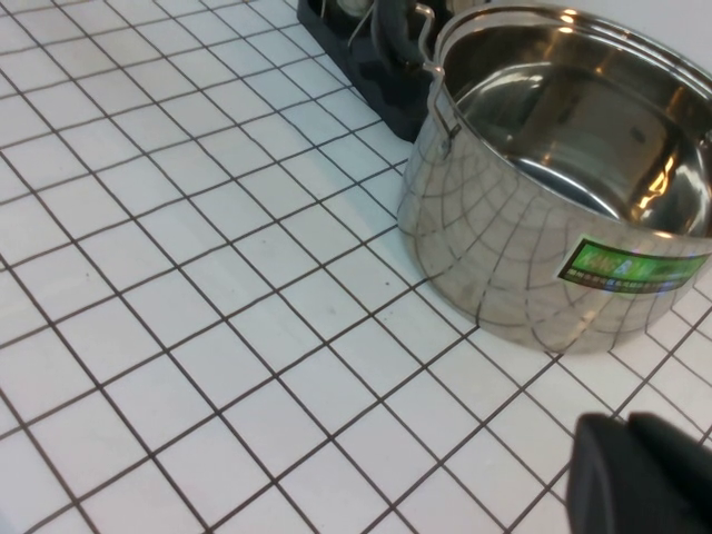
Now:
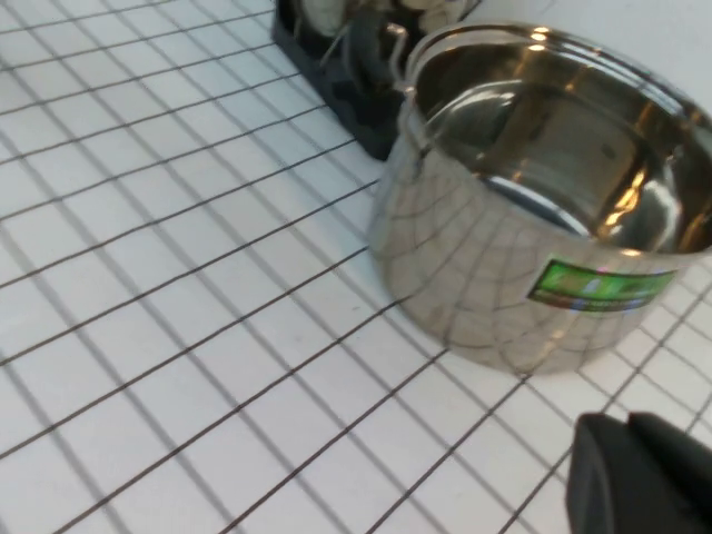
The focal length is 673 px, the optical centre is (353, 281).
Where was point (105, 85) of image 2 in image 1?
[135, 63]
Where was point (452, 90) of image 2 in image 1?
[480, 72]
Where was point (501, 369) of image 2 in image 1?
[532, 348]
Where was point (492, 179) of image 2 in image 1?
[521, 161]
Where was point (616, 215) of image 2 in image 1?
[647, 199]
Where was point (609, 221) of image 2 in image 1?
[640, 205]
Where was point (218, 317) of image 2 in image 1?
[254, 288]
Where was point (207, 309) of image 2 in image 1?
[243, 280]
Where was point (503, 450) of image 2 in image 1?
[533, 423]
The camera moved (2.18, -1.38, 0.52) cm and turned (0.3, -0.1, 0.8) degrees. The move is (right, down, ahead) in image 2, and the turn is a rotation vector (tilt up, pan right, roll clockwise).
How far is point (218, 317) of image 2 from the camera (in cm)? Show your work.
In image 1: (254, 288)
Lens distortion: small
With the camera's turn undone = (254, 288) rotated by (-0.3, 0.1, -0.8) degrees = (255, 293)
Shift in x = 255 − 218 = 37 px
Pixels from centre = 255 − 353 = -98 px
Depth = (focal length × move right − pixels from centre × move ahead) / shift = (673 × 2.18 − (-98) × 0.52) / 37 = (1467.14 − (-50.96)) / 37 = 1518.1 / 37 = 41.0 cm
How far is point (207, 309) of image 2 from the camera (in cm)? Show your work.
In image 1: (243, 280)
Lens distortion: small
With the camera's turn undone = (243, 280) rotated by (-0.3, 0.1, -0.8) degrees = (244, 285)
Shift in x = 244 − 207 = 37 px
Pixels from centre = 244 − 353 = -109 px
Depth = (focal length × move right − pixels from centre × move ahead) / shift = (673 × 2.18 − (-109) × 0.52) / 37 = (1467.14 − (-56.68)) / 37 = 1523.82 / 37 = 41.2 cm
